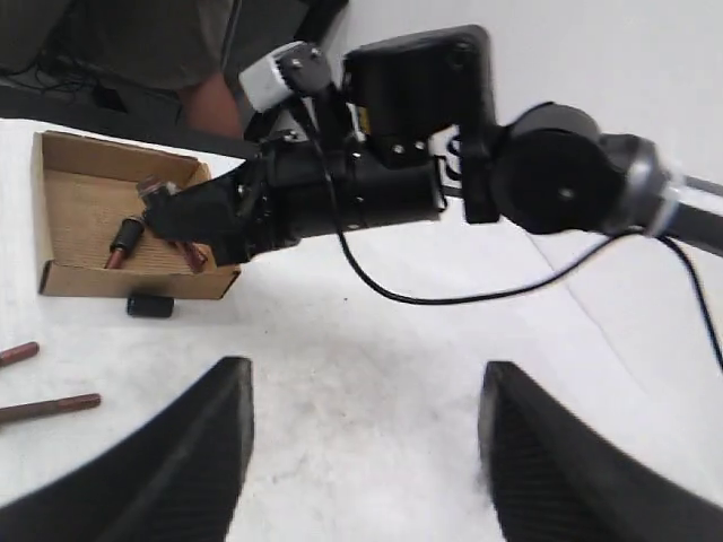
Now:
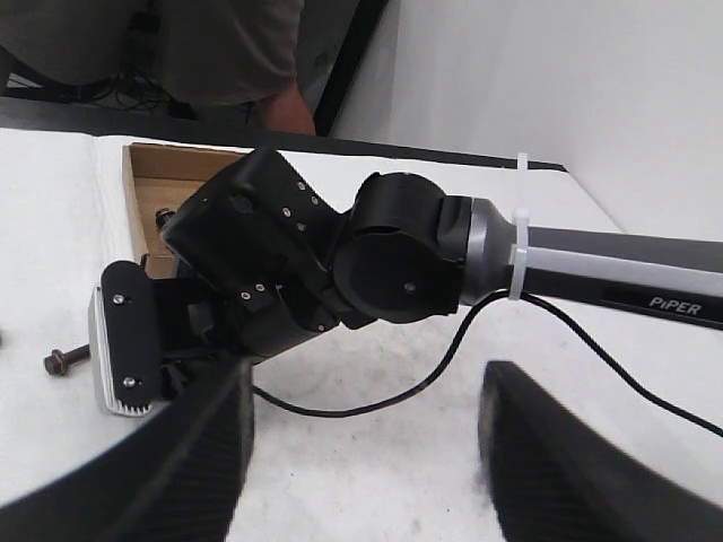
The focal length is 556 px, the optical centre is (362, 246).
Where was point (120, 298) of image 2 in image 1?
moved
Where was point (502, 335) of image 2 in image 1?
[435, 366]
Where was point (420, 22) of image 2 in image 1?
[369, 35]
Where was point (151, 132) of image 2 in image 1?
[70, 120]
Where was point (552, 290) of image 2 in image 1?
moved
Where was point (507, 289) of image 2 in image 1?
moved
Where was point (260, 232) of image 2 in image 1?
moved
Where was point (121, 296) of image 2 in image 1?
moved
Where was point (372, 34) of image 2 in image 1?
[318, 41]
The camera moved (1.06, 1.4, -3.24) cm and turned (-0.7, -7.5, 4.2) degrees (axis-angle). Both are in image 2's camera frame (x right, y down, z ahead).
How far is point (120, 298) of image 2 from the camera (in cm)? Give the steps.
Match in image 1: it moved, so can't triangulate
Estimated depth ≈ 29.5 cm
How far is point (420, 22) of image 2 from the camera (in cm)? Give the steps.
Match in image 1: (369, 35)
Lens distortion: small
Without the rotation = (369, 35) rotated by (0.7, 7.5, -4.2) degrees = (426, 23)
Disparity in x = 426 − 420 = 6 px, too small to triangulate
Estimated depth ≈ 128.8 cm
